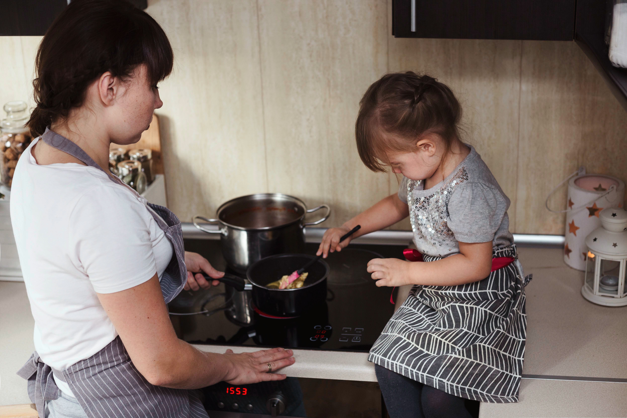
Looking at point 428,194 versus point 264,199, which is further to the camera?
point 264,199

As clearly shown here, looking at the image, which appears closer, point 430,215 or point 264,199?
point 430,215

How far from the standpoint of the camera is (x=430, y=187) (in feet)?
3.89

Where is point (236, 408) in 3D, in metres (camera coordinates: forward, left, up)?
(1.17, 0.16, -0.41)

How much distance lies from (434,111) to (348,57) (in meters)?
0.54

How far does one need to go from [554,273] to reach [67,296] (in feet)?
3.83

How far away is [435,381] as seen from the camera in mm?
1058

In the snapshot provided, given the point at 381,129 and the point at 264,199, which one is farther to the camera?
the point at 264,199

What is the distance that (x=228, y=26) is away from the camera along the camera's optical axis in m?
1.58

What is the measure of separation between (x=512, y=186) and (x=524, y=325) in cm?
51

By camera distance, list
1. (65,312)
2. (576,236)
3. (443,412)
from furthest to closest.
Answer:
1. (576,236)
2. (443,412)
3. (65,312)

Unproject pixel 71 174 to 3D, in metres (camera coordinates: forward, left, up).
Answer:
(0.81, 0.34, 0.05)

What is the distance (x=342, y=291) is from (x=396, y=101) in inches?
20.9

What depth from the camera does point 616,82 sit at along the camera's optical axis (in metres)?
0.88

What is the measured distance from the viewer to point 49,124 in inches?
35.0

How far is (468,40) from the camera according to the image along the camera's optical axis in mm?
1480

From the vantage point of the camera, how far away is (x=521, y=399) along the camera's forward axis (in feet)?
3.37

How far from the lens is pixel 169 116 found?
1.70m

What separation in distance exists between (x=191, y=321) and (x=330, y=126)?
672 millimetres

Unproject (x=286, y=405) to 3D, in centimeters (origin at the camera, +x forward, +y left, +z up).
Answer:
(115, 5, -39)

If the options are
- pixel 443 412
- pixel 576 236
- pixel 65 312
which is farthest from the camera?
pixel 576 236

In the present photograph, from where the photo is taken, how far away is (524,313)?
4.09 feet

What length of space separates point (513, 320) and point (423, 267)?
8.6 inches
